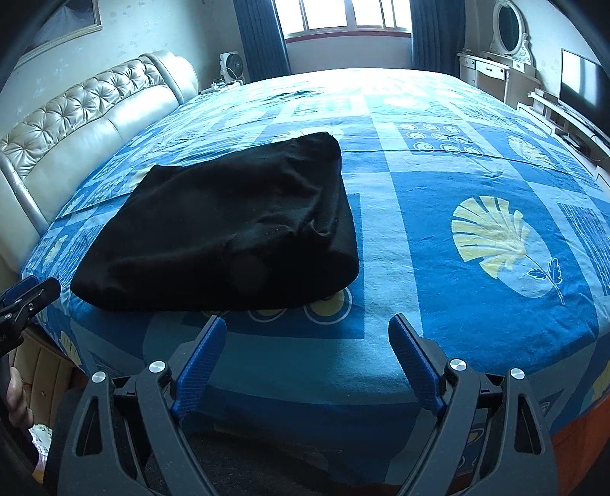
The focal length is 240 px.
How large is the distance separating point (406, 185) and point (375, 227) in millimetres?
82

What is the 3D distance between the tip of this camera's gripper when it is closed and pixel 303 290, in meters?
0.03

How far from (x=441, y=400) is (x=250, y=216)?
16.6 cm

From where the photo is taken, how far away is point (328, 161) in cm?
19.0

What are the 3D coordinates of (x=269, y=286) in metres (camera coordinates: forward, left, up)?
(0.148, 0.025, -0.020)

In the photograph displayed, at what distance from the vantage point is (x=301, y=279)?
0.473 ft

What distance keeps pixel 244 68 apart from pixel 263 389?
327.6 cm

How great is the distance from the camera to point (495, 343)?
0.12m

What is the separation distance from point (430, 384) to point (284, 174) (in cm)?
17.9

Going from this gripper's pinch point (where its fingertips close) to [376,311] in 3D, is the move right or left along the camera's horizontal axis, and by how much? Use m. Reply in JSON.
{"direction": "right", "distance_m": 0.046}

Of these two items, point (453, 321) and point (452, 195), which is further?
point (452, 195)

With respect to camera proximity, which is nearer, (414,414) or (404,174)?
(414,414)

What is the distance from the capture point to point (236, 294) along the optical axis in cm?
15.4

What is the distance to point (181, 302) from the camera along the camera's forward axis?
16.3 cm

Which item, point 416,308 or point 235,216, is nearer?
point 416,308

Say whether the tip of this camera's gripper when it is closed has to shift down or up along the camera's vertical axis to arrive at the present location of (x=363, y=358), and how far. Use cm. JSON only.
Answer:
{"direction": "down", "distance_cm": 2.7}

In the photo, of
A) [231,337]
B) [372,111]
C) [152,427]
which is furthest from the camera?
[372,111]

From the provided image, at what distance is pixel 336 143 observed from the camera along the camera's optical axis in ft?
0.64

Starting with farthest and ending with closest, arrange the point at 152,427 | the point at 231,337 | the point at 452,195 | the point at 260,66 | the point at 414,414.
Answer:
the point at 260,66 > the point at 452,195 > the point at 231,337 > the point at 414,414 > the point at 152,427

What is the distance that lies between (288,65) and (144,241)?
3082 mm

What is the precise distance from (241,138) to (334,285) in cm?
40.7

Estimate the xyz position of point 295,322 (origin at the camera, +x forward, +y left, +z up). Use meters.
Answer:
(0.157, 0.009, -0.046)

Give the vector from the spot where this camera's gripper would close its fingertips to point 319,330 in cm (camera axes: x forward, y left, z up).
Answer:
(2.1, -0.6, -1.3)

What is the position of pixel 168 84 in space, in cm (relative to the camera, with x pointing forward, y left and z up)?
(107.2, 97.4, 118.9)

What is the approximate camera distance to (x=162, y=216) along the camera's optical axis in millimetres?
198

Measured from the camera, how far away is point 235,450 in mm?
106

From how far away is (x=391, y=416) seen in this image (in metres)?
0.11
